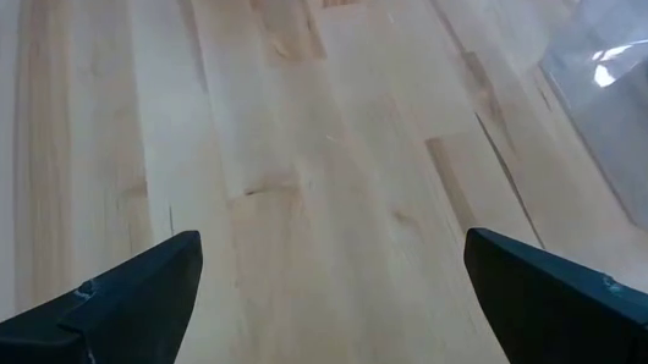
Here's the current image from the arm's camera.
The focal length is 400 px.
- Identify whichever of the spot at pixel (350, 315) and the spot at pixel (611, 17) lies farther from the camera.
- The spot at pixel (611, 17)
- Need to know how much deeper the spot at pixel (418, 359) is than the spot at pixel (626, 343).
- 0.146 m
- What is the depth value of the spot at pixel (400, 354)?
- 0.210 m
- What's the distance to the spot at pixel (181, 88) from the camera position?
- 0.265 m
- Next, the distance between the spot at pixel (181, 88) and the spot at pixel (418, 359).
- 0.220 m
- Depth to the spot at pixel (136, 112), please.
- 0.253 m
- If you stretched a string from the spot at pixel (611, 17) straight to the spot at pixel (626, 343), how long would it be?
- 0.366 m
